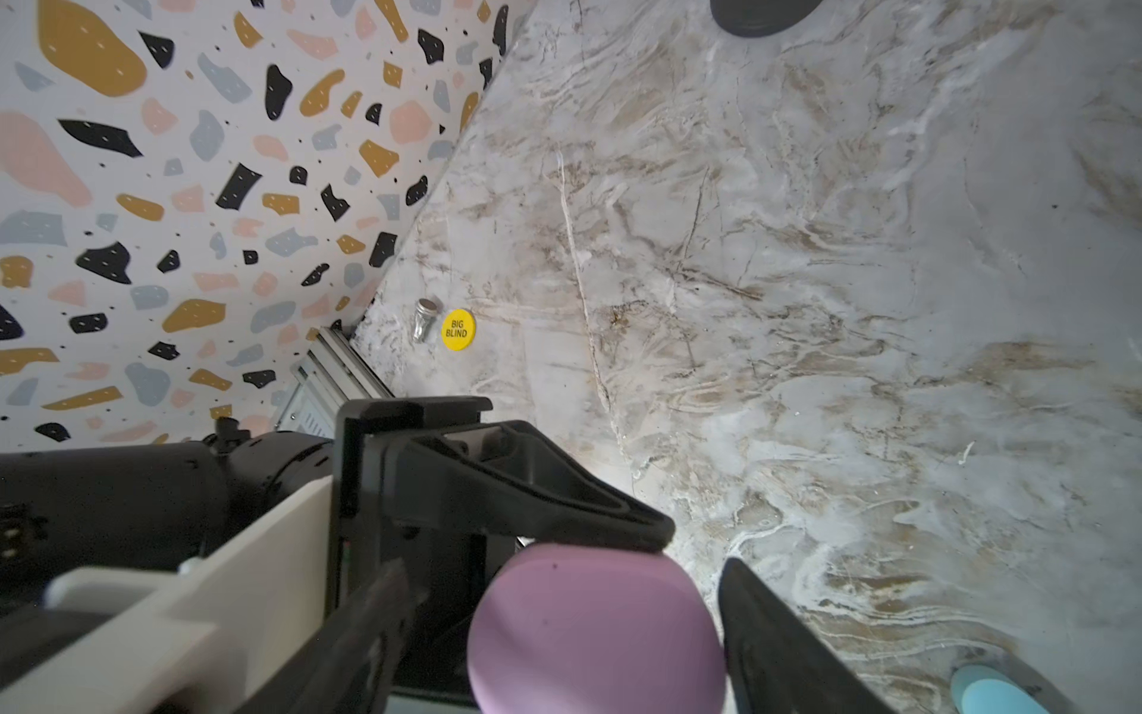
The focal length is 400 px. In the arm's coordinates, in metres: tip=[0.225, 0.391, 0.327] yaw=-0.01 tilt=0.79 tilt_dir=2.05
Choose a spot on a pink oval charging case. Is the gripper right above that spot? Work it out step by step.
Pink oval charging case: at (593, 631)
Spot straight below the gripper: (565, 582)
Offset right in the image ≈ 0.009 m
Offset up in the image ≈ -0.007 m
Image right, in the arm's axes = (cos(yaw), sin(yaw)) = (cos(-0.01), sin(-0.01)) = (1.000, -0.010)
Image up, in the arm's axes = (-sin(yaw), cos(yaw)) = (0.010, 1.000)
Move = offset right · image right + offset up · image up = 0.009 · (1.000, -0.010) + (-0.007) · (0.010, 1.000) = (0.009, -0.007) m
Target = tip + move = (0.225, 0.391) + (0.009, -0.007) = (0.234, 0.384) m
Length of the move = √(0.009² + (-0.007)²) = 0.011 m
Lined up (within 0.02 m)? 0.011 < 0.02, so yes
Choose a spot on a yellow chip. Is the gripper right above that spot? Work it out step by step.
Yellow chip: at (457, 330)
Spot straight below the gripper: (565, 582)
Offset right in the image ≈ -0.289 m
Offset up in the image ≈ 0.163 m
Image right, in the arm's axes = (cos(yaw), sin(yaw)) = (cos(-0.01), sin(-0.01)) = (1.000, -0.010)
Image up, in the arm's axes = (-sin(yaw), cos(yaw)) = (0.010, 1.000)
Move = offset right · image right + offset up · image up = -0.289 · (1.000, -0.010) + 0.163 · (0.010, 1.000) = (-0.287, 0.166) m
Target = tip + move = (0.225, 0.391) + (-0.287, 0.166) = (-0.062, 0.557) m
Length of the move = √((-0.287)² + 0.166²) = 0.332 m
Lined up (within 0.02 m)? 0.332 ≥ 0.02, so no
